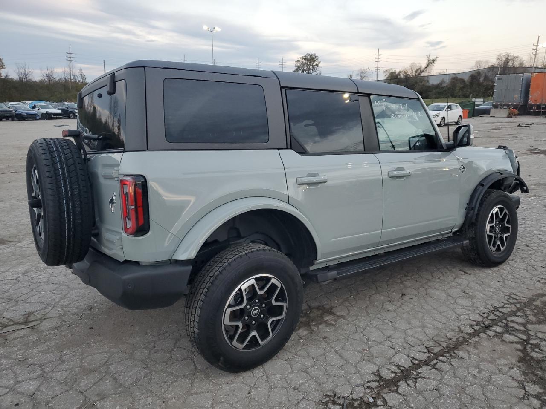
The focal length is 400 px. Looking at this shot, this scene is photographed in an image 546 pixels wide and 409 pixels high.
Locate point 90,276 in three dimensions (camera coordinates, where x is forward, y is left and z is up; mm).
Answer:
(2656, 1197, -475)

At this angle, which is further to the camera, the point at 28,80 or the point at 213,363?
the point at 28,80

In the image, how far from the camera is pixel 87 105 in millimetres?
3242

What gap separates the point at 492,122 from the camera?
2925 centimetres

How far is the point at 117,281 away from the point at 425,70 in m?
67.0

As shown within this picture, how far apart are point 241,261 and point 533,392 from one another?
6.45ft

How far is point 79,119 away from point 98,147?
0.99m

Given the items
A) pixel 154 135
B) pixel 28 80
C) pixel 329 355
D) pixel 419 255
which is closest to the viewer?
pixel 154 135

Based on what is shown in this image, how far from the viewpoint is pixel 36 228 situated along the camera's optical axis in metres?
3.06

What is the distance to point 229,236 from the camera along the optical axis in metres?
2.96

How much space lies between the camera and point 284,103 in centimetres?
305

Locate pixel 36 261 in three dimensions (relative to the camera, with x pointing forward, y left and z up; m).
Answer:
(4.72, 2.76, -0.66)

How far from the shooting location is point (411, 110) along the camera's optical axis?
392 cm

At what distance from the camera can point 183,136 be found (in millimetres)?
2535

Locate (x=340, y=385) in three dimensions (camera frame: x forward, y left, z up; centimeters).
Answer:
(256, -43, -115)

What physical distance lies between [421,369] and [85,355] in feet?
7.70

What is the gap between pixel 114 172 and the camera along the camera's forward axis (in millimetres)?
2373

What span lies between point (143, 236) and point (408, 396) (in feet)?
6.10

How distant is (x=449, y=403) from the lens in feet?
7.82

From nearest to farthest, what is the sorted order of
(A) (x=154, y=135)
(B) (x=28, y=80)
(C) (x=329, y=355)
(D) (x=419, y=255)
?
(A) (x=154, y=135) → (C) (x=329, y=355) → (D) (x=419, y=255) → (B) (x=28, y=80)

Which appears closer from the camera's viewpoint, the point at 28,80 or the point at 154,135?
the point at 154,135

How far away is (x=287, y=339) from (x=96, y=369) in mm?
1322

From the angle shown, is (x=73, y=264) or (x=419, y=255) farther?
(x=419, y=255)
